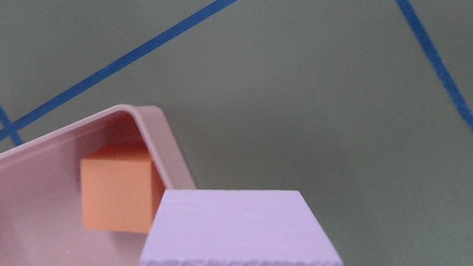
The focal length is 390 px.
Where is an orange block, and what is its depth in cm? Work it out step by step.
Location: (122, 185)
Edges: (122, 145), (122, 230)
Apparent size = 230 - 145 = 85 px
Real size: about 7.7 cm
Depth = focal length * real size / apparent size = 390 * 7.7 / 85 = 35.3 cm
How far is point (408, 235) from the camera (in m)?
0.365
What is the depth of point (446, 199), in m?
0.358
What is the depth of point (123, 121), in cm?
38.7
